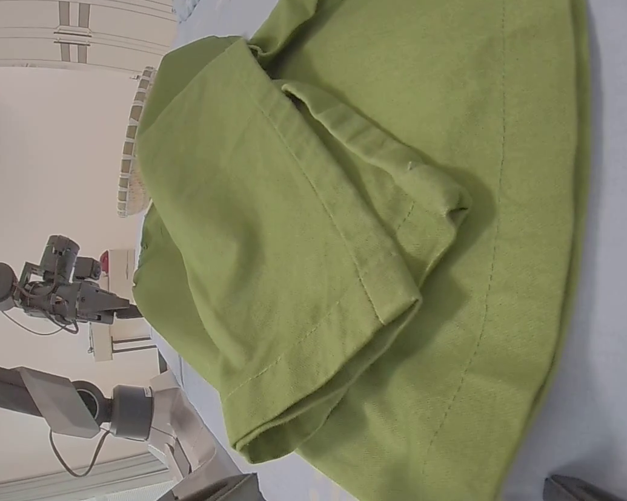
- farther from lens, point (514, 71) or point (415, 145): point (415, 145)
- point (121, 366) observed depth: 116.5 in
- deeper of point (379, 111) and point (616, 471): point (379, 111)
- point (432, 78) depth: 3.9 in
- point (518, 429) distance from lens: 2.2 in
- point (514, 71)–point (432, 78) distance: 1.2 in
